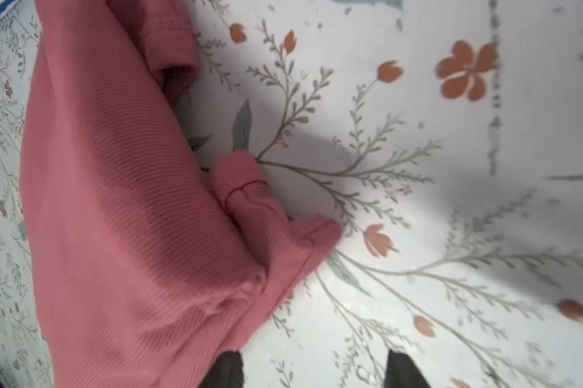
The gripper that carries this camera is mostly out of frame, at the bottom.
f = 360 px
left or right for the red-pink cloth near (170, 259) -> left
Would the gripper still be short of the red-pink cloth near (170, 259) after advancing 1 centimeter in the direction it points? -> yes
